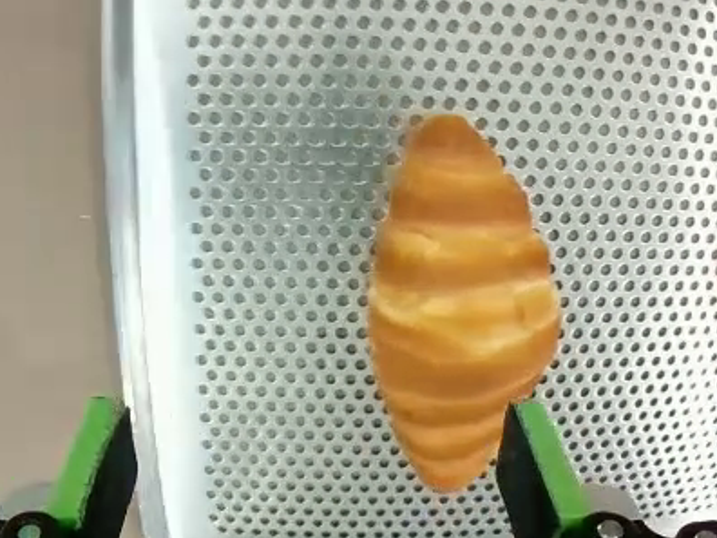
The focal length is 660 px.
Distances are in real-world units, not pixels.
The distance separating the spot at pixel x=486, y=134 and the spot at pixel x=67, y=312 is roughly 18.2 cm.
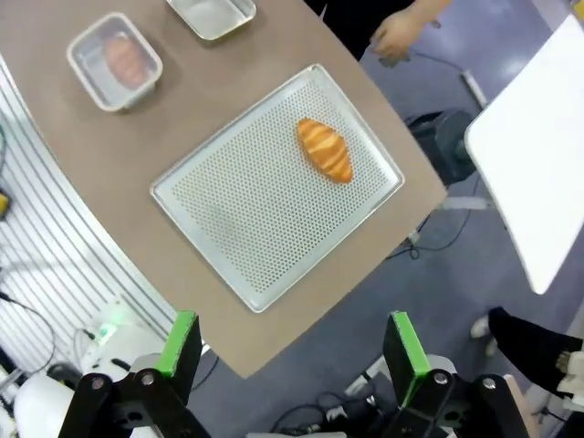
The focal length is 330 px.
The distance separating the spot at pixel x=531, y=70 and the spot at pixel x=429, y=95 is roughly 94.4 cm.
